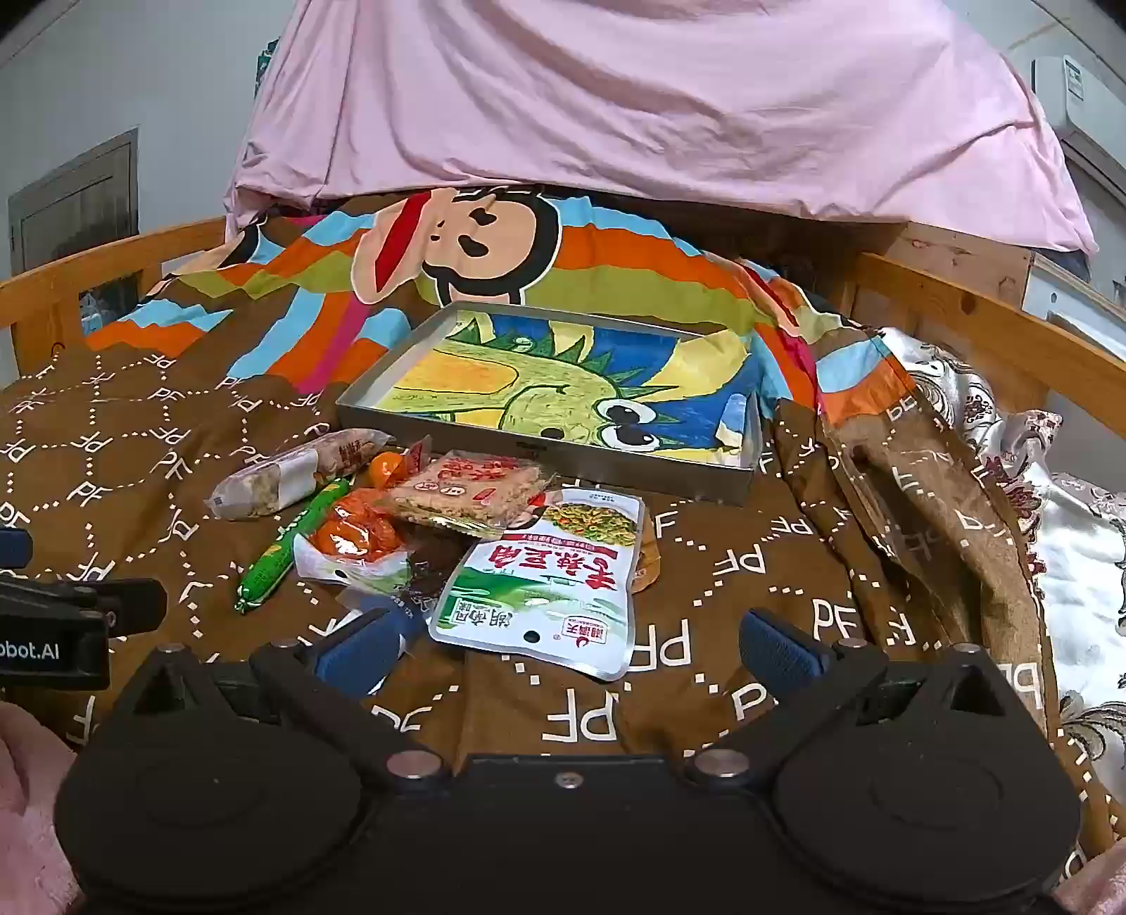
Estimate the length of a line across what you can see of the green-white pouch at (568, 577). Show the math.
True size: about 9.3 cm
Edges: (468, 554), (632, 592)
Size in pixels = sqrt((632 - 468)^2 + (592 - 554)^2) = 168 px
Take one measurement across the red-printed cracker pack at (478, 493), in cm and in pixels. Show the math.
True size: about 8.5 cm
Edges: (408, 477), (534, 506)
Size in pixels = sqrt((534 - 408)^2 + (506 - 477)^2) = 129 px
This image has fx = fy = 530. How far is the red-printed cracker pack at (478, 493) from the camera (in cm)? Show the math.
Distance from the camera = focal length * true size / size in pixels = 530 * 8.5 / 129 = 34.9 cm
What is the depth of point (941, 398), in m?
0.398
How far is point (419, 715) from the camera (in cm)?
21.8
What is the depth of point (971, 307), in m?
0.430
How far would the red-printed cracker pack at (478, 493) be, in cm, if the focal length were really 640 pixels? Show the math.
Distance from the camera = focal length * true size / size in pixels = 640 * 8.5 / 129 = 42.2 cm
